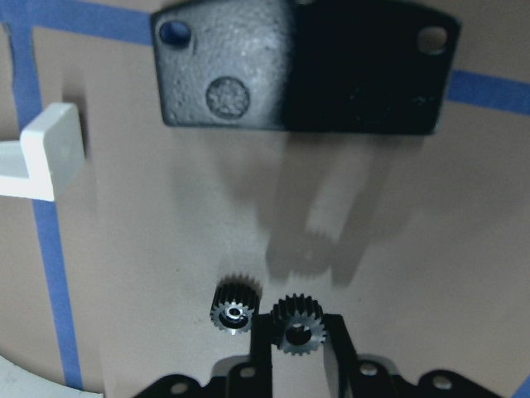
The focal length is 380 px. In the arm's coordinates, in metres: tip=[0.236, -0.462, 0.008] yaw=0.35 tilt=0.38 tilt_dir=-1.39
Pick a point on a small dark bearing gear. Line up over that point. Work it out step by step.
Small dark bearing gear: pixel (296, 329)
Where the gripper would land: (297, 338)
Offset right in the picture ≈ -0.001 m
Offset up in the picture ≈ 0.010 m
Picture right, in the arm's axes = (cos(yaw), sin(yaw)) = (cos(0.35), sin(0.35)) = (0.939, 0.343)
Picture up, in the arm's axes = (-sin(yaw), cos(yaw)) = (-0.343, 0.939)
Move = offset right × picture right + offset up × picture up = -0.001 × (0.939, 0.343) + 0.010 × (-0.343, 0.939) = (-0.004, 0.009) m
Target = tip + move = (0.236, -0.462) + (-0.004, 0.009) = (0.232, -0.453) m
Distance to move = √((-0.004)² + 0.009²) = 0.010 m
Lined up already (within 0.02 m)? 0.010 < 0.02, so yes
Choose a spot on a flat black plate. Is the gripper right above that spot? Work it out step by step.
Flat black plate: pixel (297, 71)
Where the gripper would land: (297, 338)
Offset right in the picture ≈ -0.002 m
Offset up in the picture ≈ 0.106 m
Picture right, in the arm's axes = (cos(yaw), sin(yaw)) = (cos(0.35), sin(0.35)) = (0.939, 0.343)
Picture up, in the arm's axes = (-sin(yaw), cos(yaw)) = (-0.343, 0.939)
Move = offset right × picture right + offset up × picture up = -0.002 × (0.939, 0.343) + 0.106 × (-0.343, 0.939) = (-0.038, 0.099) m
Target = tip + move = (0.236, -0.462) + (-0.038, 0.099) = (0.198, -0.363) m
Distance to move = √((-0.038)² + 0.099²) = 0.106 m
Lined up (within 0.02 m)? 0.106 ≥ 0.02, so no
